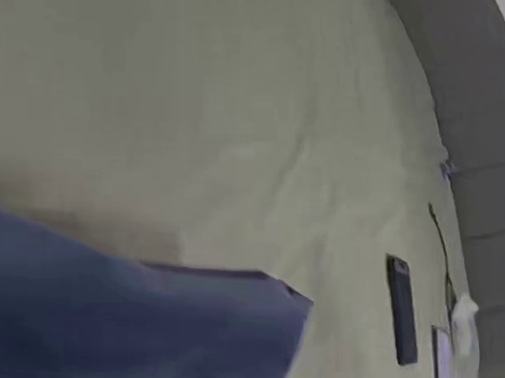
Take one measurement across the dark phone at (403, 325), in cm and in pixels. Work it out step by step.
Physical size ≈ 15.0 cm
Opposite edges: (396, 256), (408, 364)
Apparent size = √((408 - 396)² + (364 - 256)²) = 109 px
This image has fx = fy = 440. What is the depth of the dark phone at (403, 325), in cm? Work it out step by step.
Depth = focal length × physical size / apparent size = 440 × 15.0 / 109 = 60.6 cm
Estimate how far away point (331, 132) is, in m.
0.508
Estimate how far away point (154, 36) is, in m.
0.274
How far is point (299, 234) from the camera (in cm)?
39.1
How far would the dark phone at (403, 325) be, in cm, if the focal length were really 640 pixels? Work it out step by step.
Depth = focal length × physical size / apparent size = 640 × 15.0 / 109 = 88.1 cm
